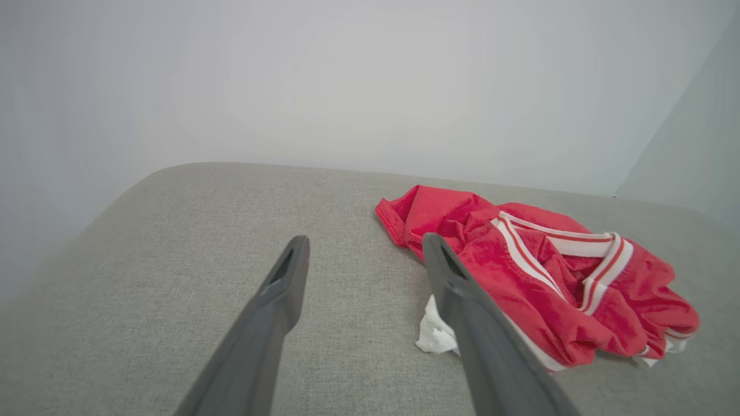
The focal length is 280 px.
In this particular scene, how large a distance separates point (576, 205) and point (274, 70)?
0.538 meters

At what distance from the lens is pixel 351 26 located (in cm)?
47.2

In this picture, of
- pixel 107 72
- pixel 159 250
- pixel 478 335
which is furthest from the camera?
pixel 107 72

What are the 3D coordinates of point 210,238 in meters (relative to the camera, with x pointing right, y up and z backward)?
(-0.170, -0.043, -0.307)

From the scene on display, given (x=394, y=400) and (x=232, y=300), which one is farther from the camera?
(x=232, y=300)

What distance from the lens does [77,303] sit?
0.237 metres

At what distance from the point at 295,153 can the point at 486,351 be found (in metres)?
0.578

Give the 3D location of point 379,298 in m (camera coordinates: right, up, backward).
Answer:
(0.010, -0.090, -0.258)

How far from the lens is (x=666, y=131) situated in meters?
0.706

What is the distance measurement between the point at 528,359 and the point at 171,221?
1.236 feet

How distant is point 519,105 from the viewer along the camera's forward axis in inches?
22.80

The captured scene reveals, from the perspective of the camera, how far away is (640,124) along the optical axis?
0.628 metres

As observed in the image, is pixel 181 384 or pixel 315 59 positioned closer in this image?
pixel 181 384

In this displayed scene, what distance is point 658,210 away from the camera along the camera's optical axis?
0.445 m

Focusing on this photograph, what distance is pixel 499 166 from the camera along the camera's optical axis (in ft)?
2.163

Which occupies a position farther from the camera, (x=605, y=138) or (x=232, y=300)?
(x=605, y=138)

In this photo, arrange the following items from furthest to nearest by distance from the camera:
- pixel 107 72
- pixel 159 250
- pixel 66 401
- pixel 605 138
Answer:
pixel 605 138
pixel 107 72
pixel 159 250
pixel 66 401

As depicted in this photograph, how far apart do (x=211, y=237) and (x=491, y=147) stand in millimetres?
565

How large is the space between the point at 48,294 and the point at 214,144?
384 millimetres

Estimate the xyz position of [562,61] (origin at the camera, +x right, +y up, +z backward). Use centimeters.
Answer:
(37.0, 26.3, -53.6)

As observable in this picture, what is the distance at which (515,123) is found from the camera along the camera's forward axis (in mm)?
601

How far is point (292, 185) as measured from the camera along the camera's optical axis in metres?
0.409

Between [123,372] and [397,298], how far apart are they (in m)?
0.212
